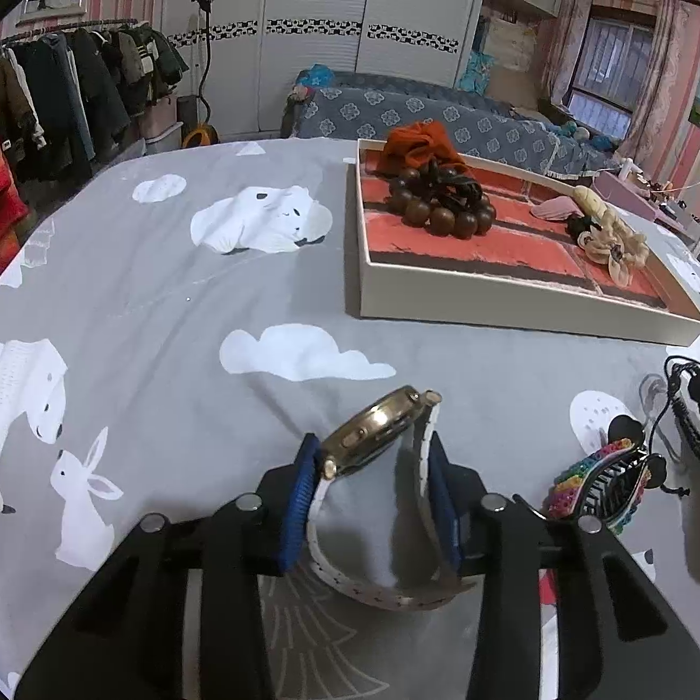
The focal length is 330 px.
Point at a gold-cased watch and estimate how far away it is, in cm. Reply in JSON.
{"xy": [375, 426], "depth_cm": 10.2}
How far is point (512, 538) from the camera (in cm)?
6.2
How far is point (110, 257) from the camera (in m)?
0.183
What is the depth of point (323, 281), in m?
0.192
